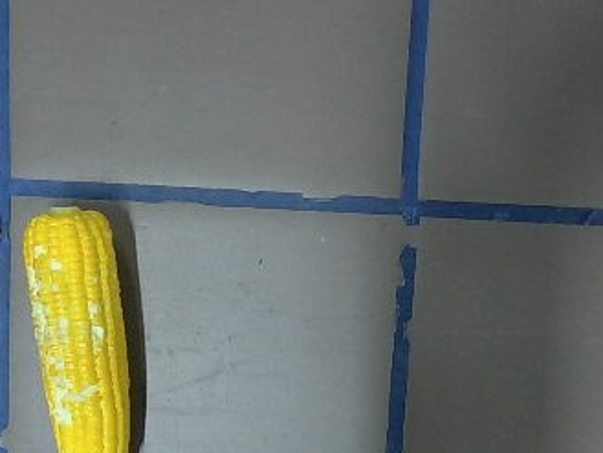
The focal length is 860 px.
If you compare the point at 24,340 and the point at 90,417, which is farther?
the point at 24,340

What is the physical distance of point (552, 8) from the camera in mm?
475

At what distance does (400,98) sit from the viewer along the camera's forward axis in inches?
19.02

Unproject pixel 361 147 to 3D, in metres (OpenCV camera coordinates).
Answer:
(0.034, -0.044, 0.487)

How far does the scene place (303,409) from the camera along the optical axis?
50.1cm

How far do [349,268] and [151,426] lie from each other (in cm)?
15.1

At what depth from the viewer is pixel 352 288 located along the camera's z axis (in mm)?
494

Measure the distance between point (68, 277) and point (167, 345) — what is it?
75 millimetres

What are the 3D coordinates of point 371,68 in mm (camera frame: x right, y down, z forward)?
(39, -87, 482)

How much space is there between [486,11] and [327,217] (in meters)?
0.14

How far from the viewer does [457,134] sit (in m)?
0.48

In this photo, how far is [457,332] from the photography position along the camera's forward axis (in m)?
0.49

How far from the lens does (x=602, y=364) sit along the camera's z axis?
0.49m

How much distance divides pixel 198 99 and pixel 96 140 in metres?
0.06

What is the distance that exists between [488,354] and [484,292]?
0.04m

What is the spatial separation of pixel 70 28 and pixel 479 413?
32.0 cm

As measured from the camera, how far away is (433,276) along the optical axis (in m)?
0.49

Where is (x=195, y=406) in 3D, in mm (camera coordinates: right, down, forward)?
(-63, 107, 504)

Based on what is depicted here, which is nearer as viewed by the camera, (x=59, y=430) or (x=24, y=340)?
(x=59, y=430)

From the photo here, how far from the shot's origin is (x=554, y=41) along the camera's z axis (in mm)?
477
